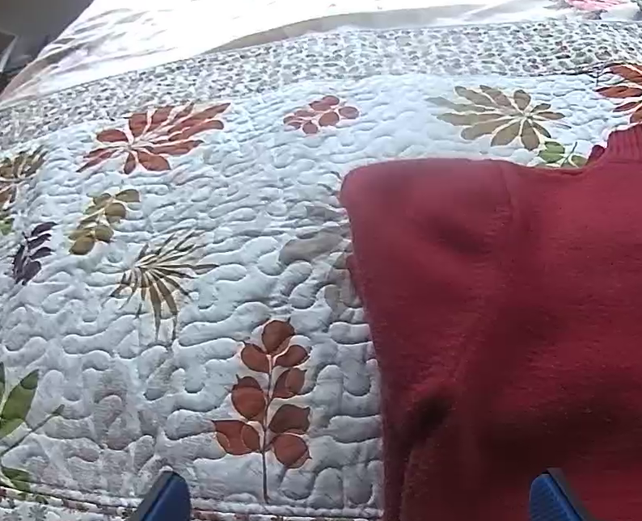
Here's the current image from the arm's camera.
measured depth of the quilt at pixel (100, 291): 0.370 metres
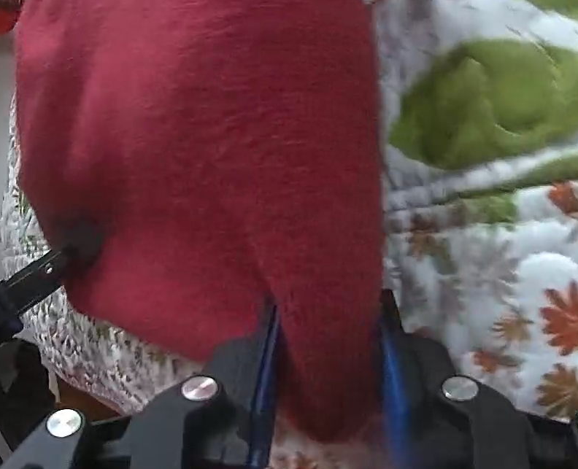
measured depth of the surface at (551, 291): 0.077 metres
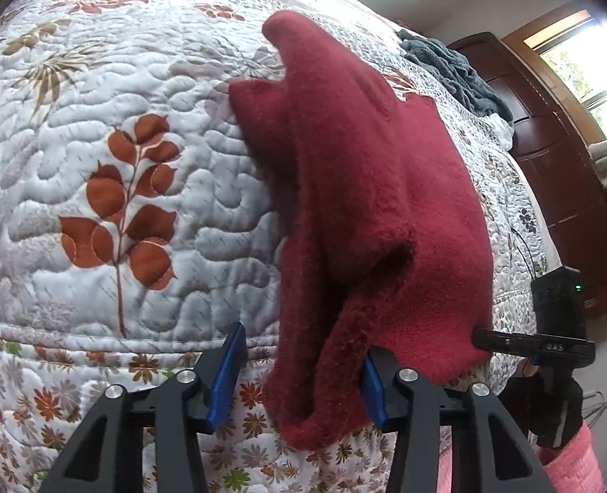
measured depth of the red sweater at pixel (362, 195): 0.084 metres
